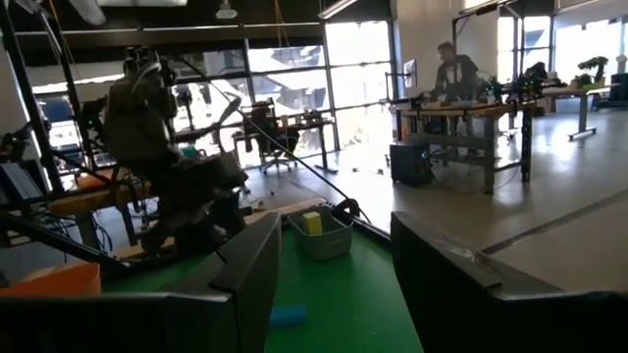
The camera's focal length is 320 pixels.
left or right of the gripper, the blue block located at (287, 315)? Left.
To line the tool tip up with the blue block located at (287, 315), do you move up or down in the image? Down.
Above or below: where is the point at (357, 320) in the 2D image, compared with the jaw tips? Below.
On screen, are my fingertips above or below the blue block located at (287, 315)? Above.
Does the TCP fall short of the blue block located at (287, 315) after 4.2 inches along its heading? Yes.
